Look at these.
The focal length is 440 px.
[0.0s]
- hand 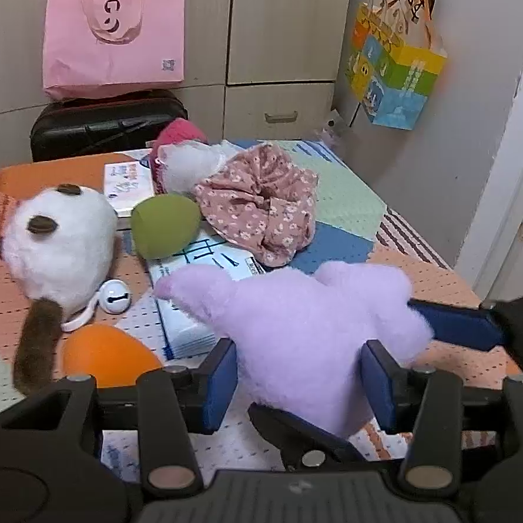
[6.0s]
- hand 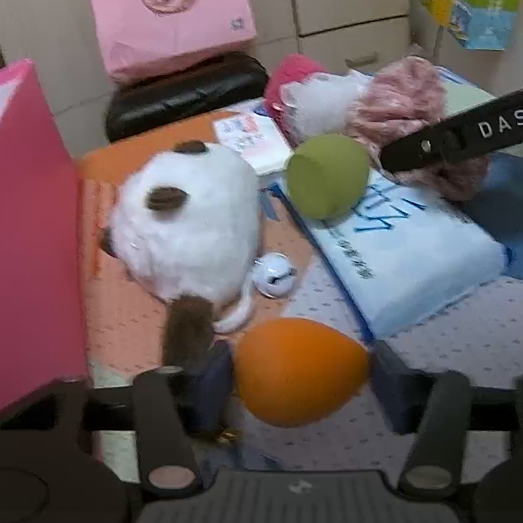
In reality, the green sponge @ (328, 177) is 43 millimetres wide.
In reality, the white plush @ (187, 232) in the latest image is 73 millimetres wide.
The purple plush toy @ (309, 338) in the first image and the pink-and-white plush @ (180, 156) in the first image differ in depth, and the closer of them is the purple plush toy.
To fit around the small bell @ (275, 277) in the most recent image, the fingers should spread 21 millimetres.
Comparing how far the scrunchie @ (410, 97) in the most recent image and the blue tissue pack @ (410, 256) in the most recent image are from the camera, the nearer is the blue tissue pack.
